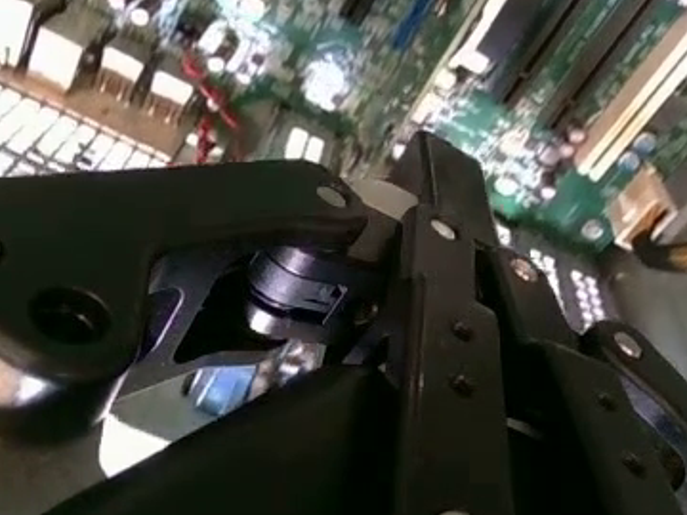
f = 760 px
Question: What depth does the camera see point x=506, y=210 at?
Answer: Roughly 29.2 cm.

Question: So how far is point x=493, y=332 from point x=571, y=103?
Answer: Roughly 17.9 cm.

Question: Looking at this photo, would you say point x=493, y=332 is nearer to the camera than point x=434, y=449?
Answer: No.

